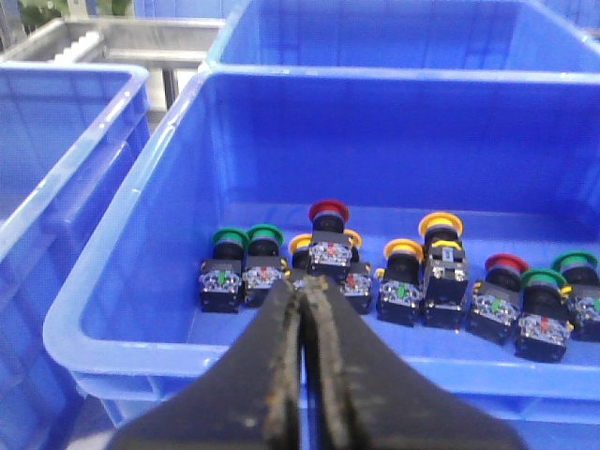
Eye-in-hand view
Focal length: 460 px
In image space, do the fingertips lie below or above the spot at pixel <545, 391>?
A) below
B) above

B)

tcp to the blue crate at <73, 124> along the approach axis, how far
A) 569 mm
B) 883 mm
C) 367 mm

C)

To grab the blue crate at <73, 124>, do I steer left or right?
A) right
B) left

B)

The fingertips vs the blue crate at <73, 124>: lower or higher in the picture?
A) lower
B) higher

A)

